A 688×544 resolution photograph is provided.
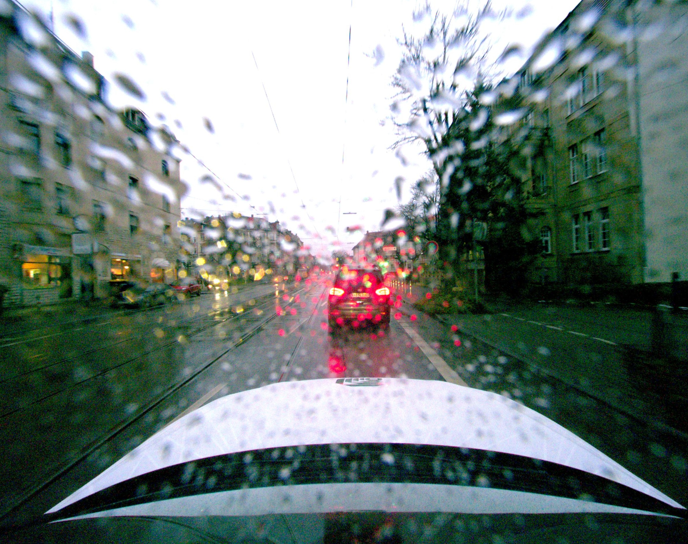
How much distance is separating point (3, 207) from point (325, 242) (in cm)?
3160

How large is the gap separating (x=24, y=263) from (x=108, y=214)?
7799 mm

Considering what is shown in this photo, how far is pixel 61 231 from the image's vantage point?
1833 centimetres

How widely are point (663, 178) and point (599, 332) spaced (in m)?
13.0

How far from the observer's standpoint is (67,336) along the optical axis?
8856 mm

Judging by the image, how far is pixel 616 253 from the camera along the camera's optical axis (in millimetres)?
13628

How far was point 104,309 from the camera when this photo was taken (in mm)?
16582

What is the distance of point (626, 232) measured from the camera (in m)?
13.1

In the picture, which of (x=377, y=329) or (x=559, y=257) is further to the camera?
(x=559, y=257)

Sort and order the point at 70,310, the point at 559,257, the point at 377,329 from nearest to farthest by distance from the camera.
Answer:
1. the point at 377,329
2. the point at 70,310
3. the point at 559,257

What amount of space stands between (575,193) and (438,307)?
12748 mm

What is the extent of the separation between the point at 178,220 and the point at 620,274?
39.3 metres

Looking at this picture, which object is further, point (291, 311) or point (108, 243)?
point (291, 311)

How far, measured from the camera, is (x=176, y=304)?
22.9 metres

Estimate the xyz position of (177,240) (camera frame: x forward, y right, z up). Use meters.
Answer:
(33.85, -19.22, 3.58)

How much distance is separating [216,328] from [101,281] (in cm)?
2040

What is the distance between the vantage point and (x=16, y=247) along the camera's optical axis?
16.6 meters

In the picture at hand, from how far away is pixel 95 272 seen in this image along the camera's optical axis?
72.8 feet

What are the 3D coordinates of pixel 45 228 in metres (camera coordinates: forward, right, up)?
(17.53, -17.59, 2.58)

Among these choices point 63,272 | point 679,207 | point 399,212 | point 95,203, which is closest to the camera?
point 679,207

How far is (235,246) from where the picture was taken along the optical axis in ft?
176

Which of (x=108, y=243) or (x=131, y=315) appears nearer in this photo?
(x=131, y=315)

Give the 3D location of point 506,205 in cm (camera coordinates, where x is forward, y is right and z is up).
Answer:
(1572, 922, 371)
